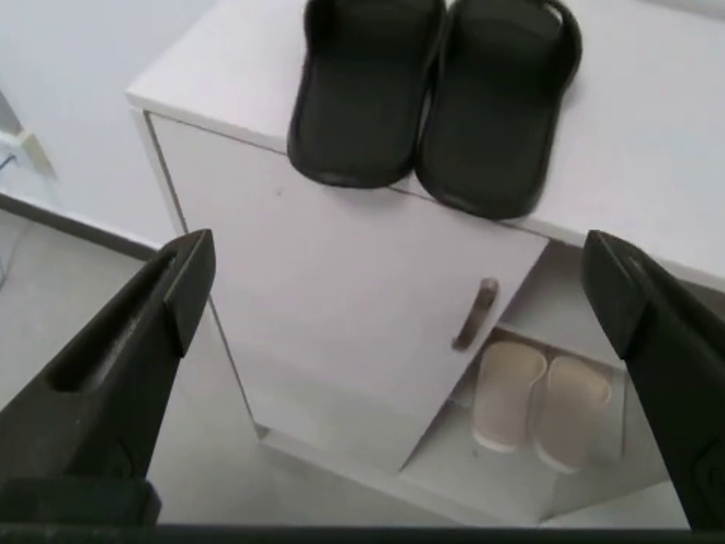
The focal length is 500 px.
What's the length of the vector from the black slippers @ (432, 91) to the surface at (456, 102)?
2.0cm

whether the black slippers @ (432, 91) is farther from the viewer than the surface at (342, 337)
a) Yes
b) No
b)

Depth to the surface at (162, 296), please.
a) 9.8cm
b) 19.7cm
a)

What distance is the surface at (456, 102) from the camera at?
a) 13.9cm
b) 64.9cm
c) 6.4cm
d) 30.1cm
d)

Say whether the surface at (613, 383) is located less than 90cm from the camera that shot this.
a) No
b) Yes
b)

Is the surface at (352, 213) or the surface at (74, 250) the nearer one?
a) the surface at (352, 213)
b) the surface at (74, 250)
a)

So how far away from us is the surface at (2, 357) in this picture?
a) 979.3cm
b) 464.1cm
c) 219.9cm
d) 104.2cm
d)

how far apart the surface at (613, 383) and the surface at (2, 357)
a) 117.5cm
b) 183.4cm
a)

